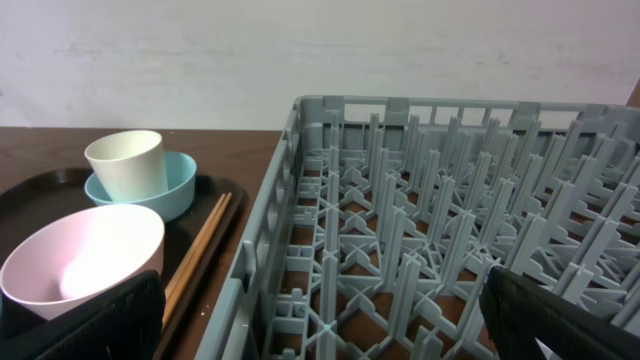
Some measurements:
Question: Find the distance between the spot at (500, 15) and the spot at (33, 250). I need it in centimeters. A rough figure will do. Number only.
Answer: 65

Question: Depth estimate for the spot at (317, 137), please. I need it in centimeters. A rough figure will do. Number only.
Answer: 49

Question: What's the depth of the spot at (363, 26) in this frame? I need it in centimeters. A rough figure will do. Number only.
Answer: 51

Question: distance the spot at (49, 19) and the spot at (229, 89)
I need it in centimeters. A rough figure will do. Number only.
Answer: 31

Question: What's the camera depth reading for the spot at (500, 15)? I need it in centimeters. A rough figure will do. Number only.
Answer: 50

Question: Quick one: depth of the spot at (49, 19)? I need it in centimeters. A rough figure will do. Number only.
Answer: 53

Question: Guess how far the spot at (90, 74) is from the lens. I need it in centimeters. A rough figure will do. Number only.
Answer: 58

